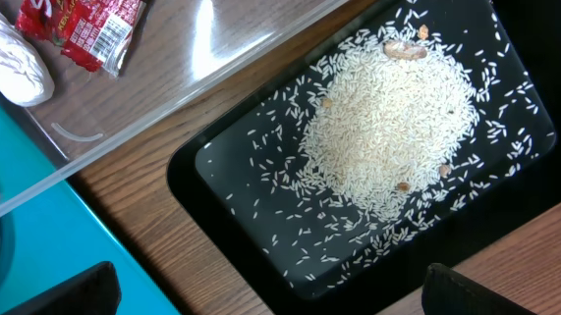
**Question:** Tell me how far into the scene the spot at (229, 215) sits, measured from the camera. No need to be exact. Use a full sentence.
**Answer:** Seen from the camera, the spot at (229, 215) lies at a depth of 26 centimetres.

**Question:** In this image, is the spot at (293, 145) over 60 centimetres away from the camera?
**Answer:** No.

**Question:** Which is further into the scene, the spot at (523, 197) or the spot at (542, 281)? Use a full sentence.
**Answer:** Of the two, the spot at (523, 197) and the spot at (542, 281), the farther is the spot at (542, 281).

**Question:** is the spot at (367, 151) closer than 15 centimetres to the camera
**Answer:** No.

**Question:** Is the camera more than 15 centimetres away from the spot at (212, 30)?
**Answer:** Yes.

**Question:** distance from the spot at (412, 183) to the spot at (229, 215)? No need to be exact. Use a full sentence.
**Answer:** A string stretched from the spot at (412, 183) to the spot at (229, 215) would measure 15 centimetres.

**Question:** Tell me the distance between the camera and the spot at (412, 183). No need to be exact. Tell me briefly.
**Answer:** The spot at (412, 183) sits 26 centimetres from the camera.

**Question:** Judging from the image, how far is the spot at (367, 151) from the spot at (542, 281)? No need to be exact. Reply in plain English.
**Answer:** Straight-line distance, the spot at (367, 151) to the spot at (542, 281): 22 centimetres.

